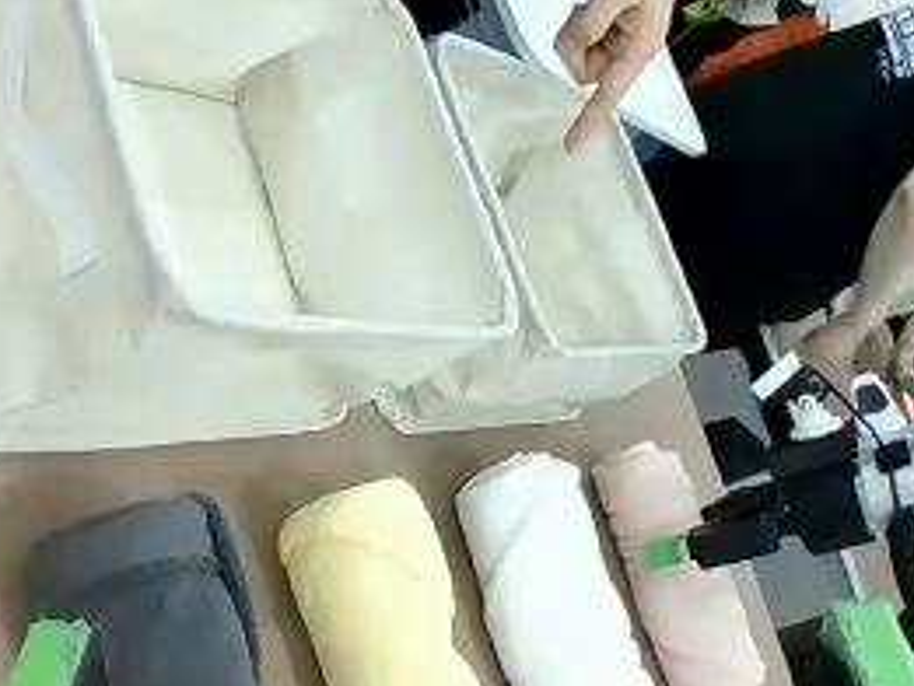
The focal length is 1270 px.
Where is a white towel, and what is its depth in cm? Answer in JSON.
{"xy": [562, 631], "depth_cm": 73.5}
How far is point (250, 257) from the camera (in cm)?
70.0
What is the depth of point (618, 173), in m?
0.98
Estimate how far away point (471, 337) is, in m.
0.61
